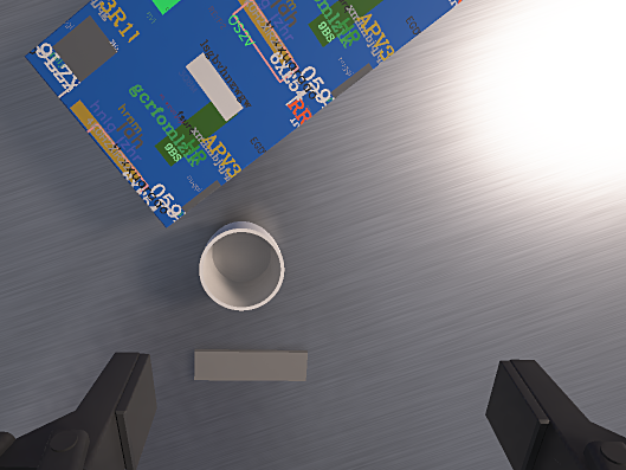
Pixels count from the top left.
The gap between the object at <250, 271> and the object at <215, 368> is 59 millimetres.
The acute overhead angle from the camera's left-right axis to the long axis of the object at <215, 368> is 4 degrees.
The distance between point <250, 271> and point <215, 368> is 92 millimetres.
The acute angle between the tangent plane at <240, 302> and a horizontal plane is 87 degrees.
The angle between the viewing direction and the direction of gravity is 14 degrees.
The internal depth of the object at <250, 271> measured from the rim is 52 millimetres.
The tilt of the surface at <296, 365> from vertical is 90 degrees.
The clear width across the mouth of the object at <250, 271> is 56 millimetres.
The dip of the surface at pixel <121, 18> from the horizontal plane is 0 degrees.
